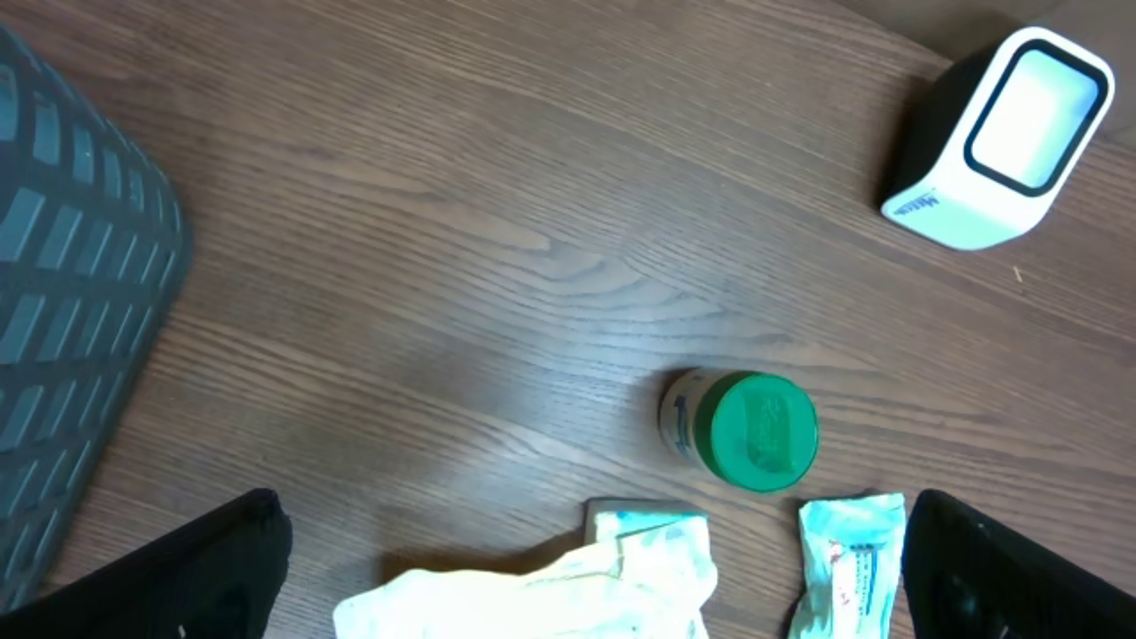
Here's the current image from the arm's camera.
Of the white box-shaped scanner at <1007, 116> and the wipes packet at <870, 561>, the more remote from the camera is the white box-shaped scanner.
In reality, the white box-shaped scanner at <1007, 116> is eleven centimetres wide.
Taking depth into account, the wipes packet at <870, 561> and the white box-shaped scanner at <1007, 116> are forty centimetres apart.
